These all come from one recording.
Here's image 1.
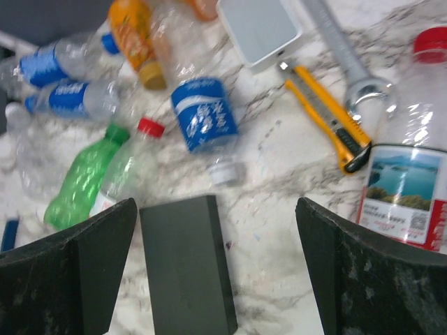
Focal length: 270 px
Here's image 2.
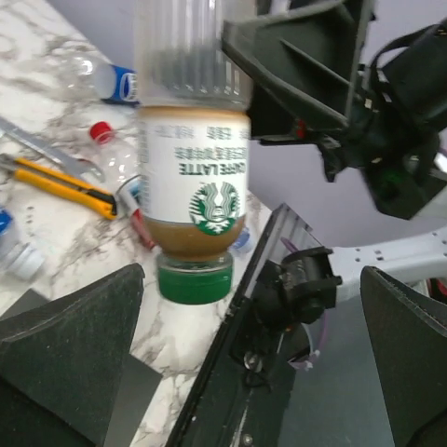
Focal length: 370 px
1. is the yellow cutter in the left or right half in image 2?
left
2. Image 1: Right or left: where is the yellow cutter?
right
